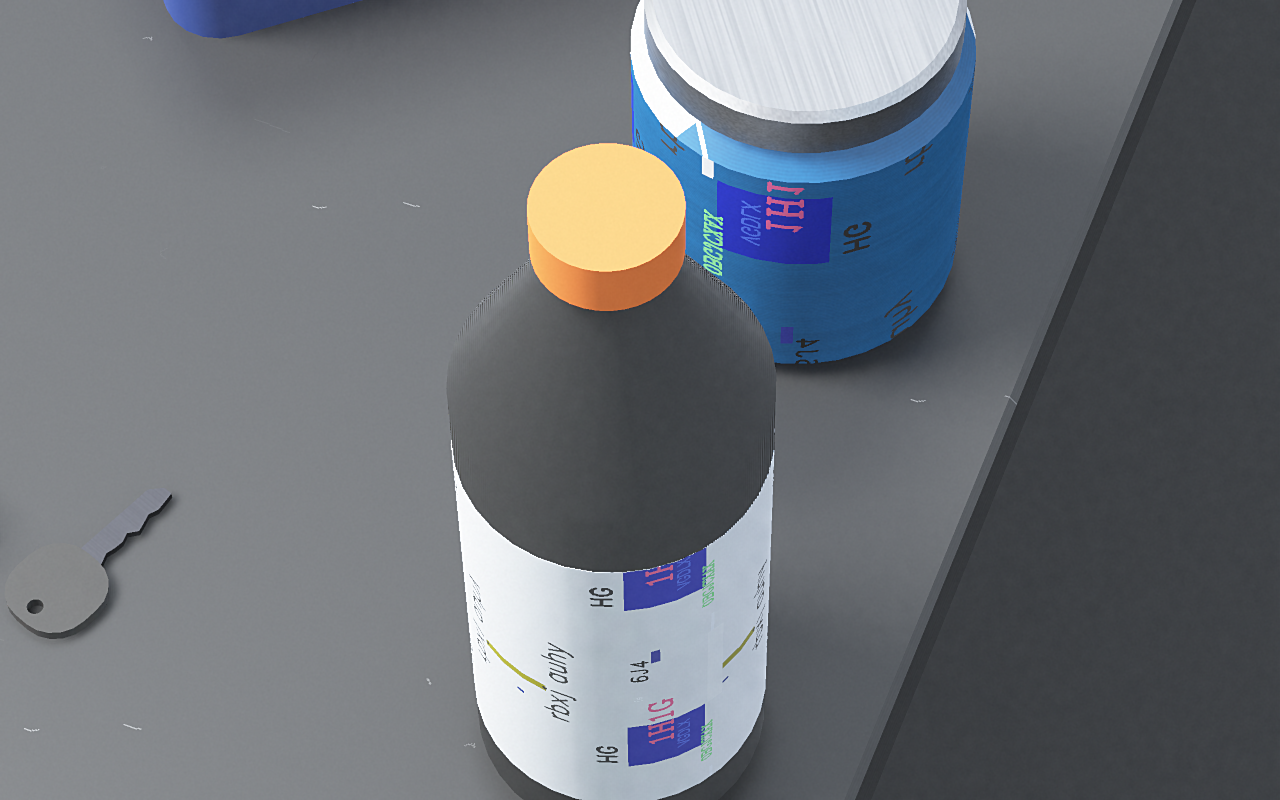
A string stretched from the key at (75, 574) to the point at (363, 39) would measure 0.18 metres.
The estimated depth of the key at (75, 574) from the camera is 0.88 metres.
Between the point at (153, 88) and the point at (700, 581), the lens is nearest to the point at (700, 581).
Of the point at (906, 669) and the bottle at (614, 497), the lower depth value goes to the bottle at (614, 497).
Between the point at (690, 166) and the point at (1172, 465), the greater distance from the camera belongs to the point at (1172, 465).
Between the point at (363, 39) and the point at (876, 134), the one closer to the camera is the point at (876, 134).
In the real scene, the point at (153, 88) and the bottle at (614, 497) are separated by 0.28 metres, point to point.
